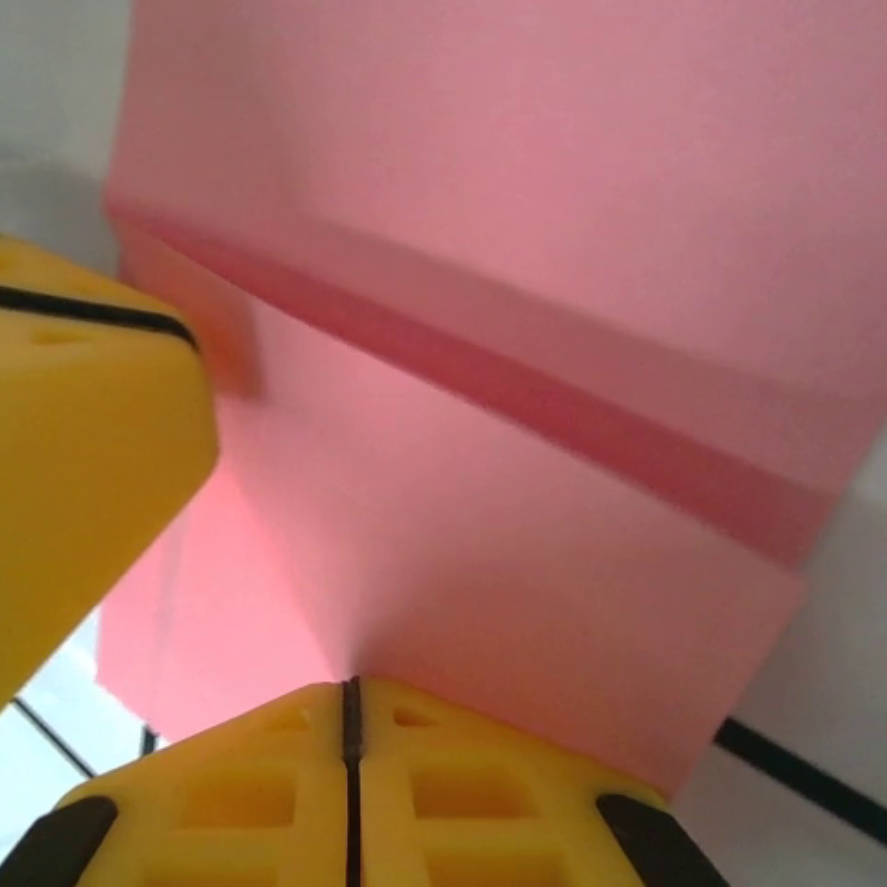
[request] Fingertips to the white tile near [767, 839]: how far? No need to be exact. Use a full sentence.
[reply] The distance from the fingertips to the white tile near [767, 839] is 0.05 meters.
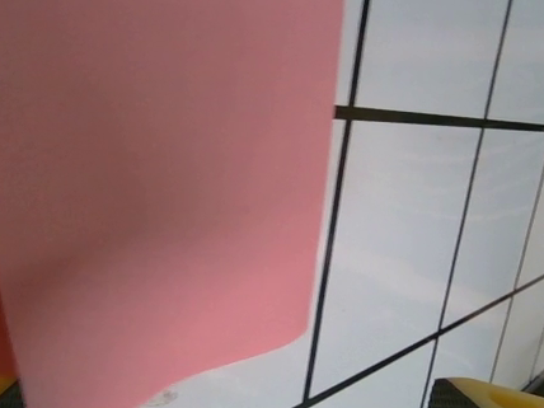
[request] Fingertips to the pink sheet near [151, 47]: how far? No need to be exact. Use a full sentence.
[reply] The distance from the fingertips to the pink sheet near [151, 47] is 0.07 meters.
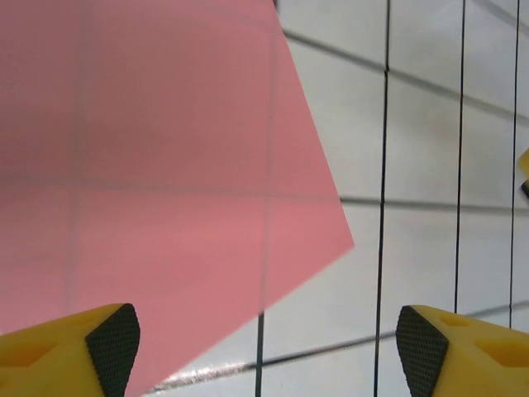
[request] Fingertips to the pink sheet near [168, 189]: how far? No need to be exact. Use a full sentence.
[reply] The distance from the fingertips to the pink sheet near [168, 189] is 0.10 meters.
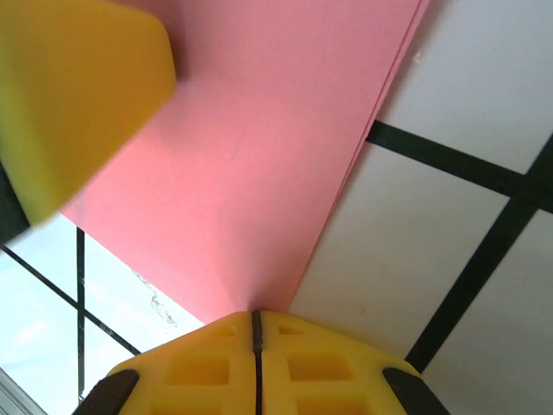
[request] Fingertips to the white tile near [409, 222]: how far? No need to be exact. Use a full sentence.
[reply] The distance from the fingertips to the white tile near [409, 222] is 0.05 meters.
